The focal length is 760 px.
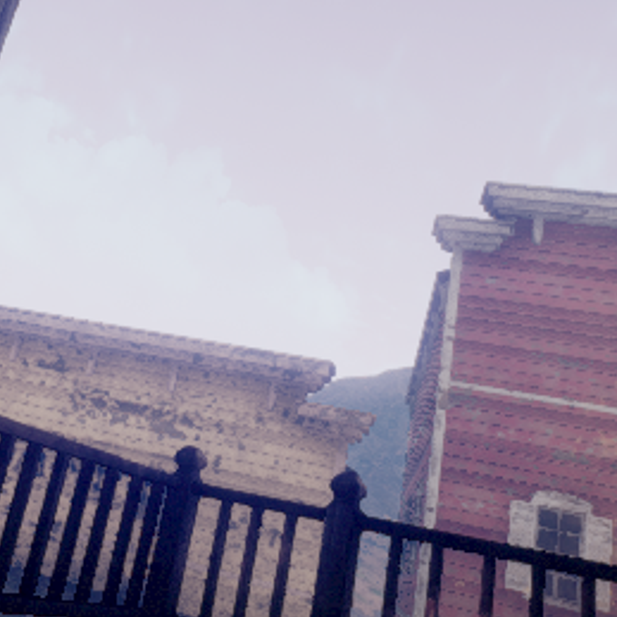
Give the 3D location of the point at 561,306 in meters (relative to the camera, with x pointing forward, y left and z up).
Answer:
(14.76, -4.38, 0.11)

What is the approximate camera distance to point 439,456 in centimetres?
1401

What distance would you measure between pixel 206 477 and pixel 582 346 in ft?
23.0

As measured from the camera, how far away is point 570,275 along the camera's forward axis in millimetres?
14928

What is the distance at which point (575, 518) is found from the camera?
45.4ft

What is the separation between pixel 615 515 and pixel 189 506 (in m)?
10.9

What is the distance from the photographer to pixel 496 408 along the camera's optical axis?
14.2 meters

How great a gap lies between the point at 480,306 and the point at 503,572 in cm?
450

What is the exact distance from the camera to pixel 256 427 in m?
14.2

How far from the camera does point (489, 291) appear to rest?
14.9 m

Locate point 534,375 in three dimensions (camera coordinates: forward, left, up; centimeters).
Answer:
(1441, -381, -109)

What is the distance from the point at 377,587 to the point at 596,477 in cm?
2861

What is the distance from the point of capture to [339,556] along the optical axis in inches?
157

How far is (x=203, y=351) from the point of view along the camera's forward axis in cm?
1437

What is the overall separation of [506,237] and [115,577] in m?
12.3

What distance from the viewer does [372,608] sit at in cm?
3674

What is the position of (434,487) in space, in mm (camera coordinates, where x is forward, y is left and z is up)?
(13855, -2021, -2969)
